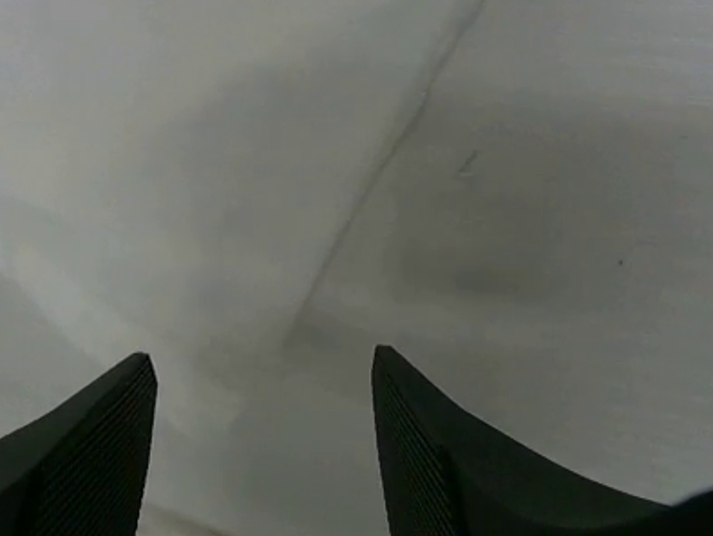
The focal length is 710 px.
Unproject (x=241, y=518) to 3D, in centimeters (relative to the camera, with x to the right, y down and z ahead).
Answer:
(-3.2, 7.0, 19.7)

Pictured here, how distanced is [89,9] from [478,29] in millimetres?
96

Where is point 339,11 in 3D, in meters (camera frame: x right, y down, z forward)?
(-0.004, -0.052, 0.146)

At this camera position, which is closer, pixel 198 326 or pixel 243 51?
pixel 243 51

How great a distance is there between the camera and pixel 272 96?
157mm

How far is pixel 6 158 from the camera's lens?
0.19m

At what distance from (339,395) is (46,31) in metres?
0.12

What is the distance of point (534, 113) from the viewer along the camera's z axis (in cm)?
13.7

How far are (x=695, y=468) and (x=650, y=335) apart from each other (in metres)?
0.03

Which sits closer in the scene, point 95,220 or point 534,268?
point 534,268

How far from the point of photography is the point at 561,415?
152 millimetres

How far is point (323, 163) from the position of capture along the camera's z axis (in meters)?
0.16

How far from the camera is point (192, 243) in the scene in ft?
0.58

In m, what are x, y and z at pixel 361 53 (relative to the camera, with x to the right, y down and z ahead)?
(0.001, -0.044, 0.147)

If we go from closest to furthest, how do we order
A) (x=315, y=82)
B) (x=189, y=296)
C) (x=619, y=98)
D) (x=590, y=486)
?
(x=590, y=486) → (x=619, y=98) → (x=315, y=82) → (x=189, y=296)

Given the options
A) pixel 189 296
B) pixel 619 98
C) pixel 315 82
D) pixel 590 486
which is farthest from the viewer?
pixel 189 296

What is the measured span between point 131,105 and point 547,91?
0.10 metres

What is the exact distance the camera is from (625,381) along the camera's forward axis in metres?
0.14

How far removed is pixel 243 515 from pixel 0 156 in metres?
0.12

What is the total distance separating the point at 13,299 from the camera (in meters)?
0.21

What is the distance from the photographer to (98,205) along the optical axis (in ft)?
0.61

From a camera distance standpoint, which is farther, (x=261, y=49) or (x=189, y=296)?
(x=189, y=296)

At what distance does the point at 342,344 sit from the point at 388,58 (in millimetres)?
65
